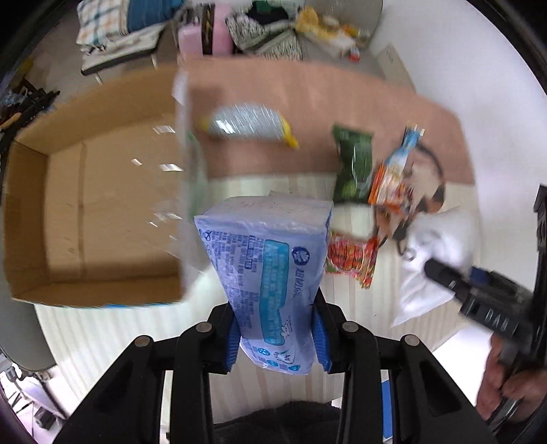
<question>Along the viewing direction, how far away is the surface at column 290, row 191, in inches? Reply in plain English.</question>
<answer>Relative to the camera, the surface at column 290, row 191 sits at a depth of 13.1 in.</answer>
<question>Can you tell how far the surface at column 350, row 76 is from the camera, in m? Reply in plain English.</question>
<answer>From the lens, the surface at column 350, row 76 is about 0.360 m away.</answer>
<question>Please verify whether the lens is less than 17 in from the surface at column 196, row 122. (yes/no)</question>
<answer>yes</answer>
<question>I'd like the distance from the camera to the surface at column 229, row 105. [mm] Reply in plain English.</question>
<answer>Seen from the camera, the surface at column 229, row 105 lies at a depth of 311 mm.</answer>
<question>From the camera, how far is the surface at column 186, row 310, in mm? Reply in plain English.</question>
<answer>Seen from the camera, the surface at column 186, row 310 lies at a depth of 291 mm.</answer>
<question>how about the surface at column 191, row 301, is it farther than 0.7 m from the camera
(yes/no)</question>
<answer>no</answer>
